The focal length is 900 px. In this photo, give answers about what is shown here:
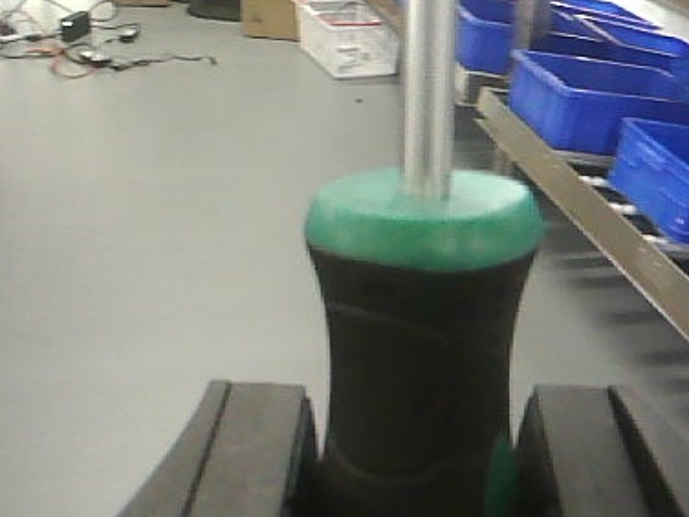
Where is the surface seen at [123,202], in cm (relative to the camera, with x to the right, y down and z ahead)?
(-60.0, -15.5, 254.0)

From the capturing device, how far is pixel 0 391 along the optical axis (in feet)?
5.993

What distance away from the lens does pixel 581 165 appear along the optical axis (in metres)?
2.091

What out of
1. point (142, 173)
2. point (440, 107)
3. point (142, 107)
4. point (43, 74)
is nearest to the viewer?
point (440, 107)

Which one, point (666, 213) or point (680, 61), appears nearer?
point (666, 213)

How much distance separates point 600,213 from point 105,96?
6.560 ft

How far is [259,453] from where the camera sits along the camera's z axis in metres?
0.098

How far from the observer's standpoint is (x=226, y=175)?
2.729 metres

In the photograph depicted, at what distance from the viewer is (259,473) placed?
0.095m

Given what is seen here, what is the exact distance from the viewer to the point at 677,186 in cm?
174.1

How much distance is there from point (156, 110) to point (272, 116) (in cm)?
38.9

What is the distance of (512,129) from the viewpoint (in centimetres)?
228.3

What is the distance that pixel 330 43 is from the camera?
139.03 inches

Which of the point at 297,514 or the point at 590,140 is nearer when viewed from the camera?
the point at 297,514

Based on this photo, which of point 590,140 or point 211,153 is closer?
point 590,140

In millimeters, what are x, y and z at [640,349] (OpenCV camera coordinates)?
(667, 206, 2018)

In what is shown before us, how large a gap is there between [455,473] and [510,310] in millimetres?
19

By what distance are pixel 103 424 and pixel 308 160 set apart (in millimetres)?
1306

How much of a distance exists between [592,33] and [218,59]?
1.606m

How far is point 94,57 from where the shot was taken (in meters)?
3.583

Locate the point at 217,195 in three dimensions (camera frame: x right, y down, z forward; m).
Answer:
(-0.361, -0.182, 2.616)

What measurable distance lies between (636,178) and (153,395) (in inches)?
42.59

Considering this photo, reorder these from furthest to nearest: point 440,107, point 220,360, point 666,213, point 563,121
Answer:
point 563,121, point 220,360, point 666,213, point 440,107
